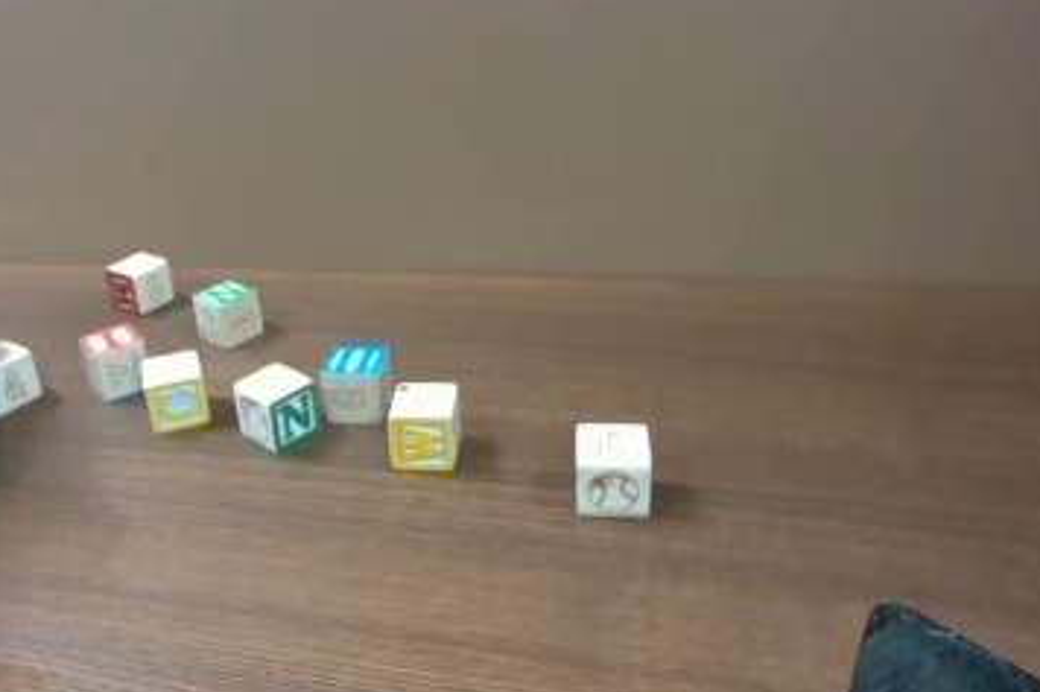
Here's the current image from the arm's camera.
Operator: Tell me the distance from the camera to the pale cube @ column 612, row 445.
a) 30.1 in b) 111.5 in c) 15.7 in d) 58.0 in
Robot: c) 15.7 in
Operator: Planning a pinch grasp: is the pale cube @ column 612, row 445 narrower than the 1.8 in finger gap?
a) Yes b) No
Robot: a) Yes
